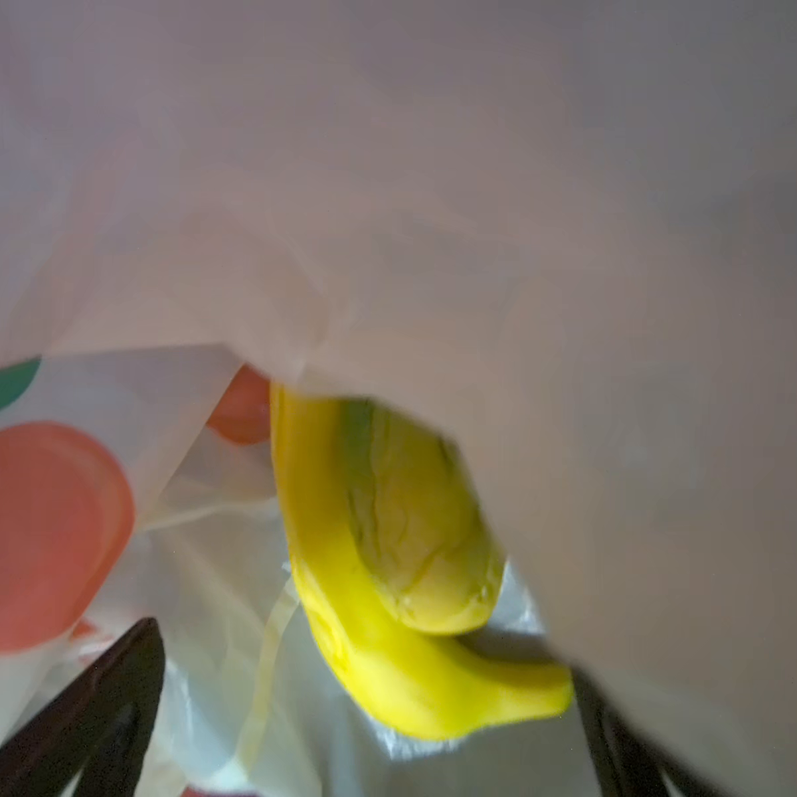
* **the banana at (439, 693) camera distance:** 126 millimetres.
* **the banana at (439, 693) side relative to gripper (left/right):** Right.
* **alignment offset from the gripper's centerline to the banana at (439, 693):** Right by 23 millimetres; down by 41 millimetres.
